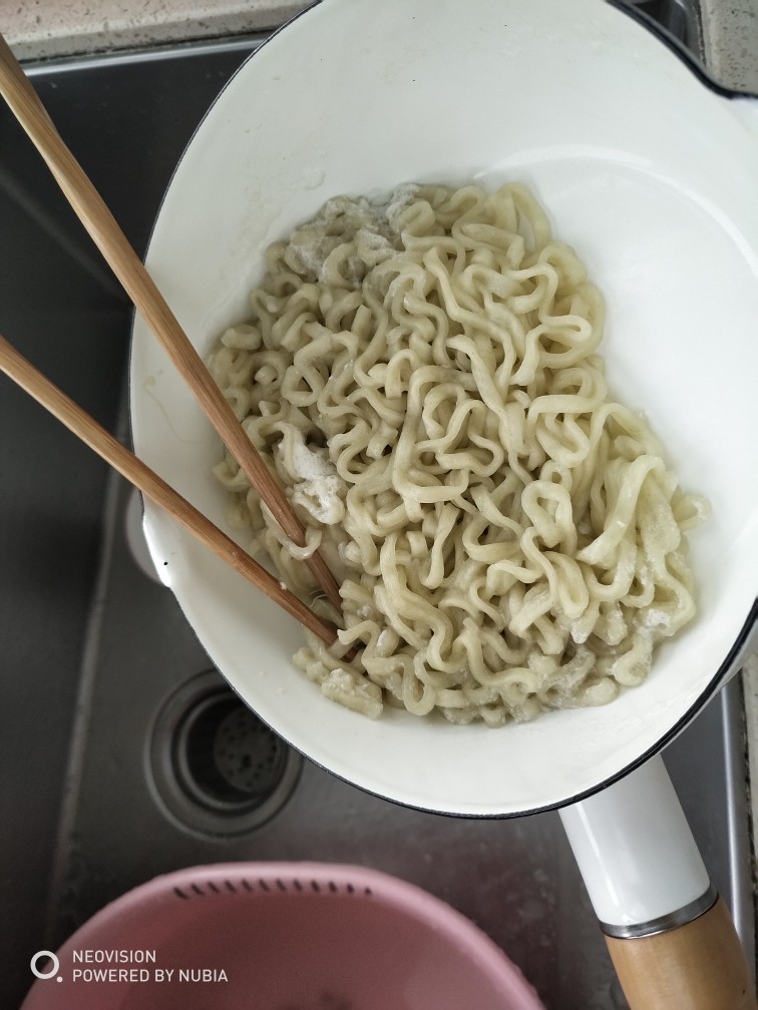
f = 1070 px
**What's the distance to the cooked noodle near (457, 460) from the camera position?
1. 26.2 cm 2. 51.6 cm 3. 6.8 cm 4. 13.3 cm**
1

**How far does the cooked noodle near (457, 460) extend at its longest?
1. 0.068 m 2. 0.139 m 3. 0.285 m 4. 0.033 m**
2

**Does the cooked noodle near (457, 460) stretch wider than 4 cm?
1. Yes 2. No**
1

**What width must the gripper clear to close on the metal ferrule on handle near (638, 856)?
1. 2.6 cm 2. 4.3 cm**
1

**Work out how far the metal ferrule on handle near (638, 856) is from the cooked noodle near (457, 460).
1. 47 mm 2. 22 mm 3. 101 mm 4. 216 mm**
3

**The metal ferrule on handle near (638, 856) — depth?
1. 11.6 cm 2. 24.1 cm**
2

